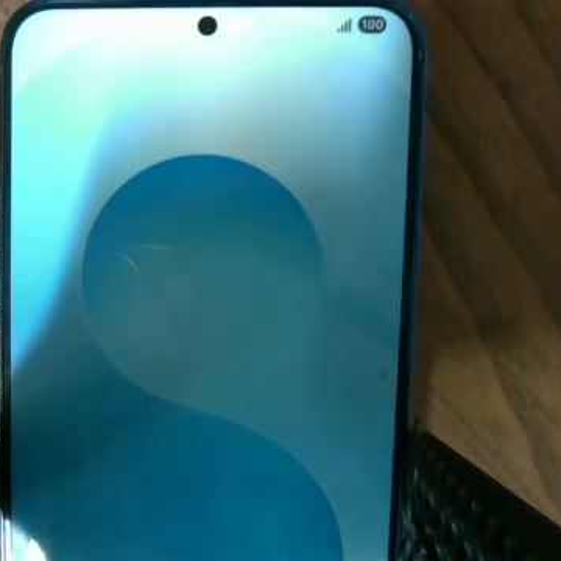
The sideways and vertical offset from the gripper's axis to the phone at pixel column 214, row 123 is zero inches to the right and two inches up.
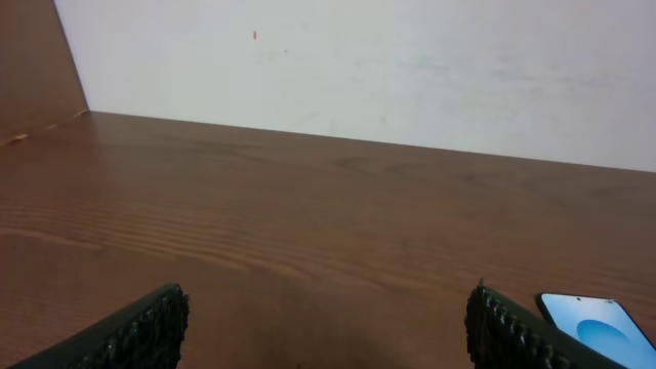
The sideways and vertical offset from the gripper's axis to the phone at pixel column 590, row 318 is nine inches to the right and seven inches down.
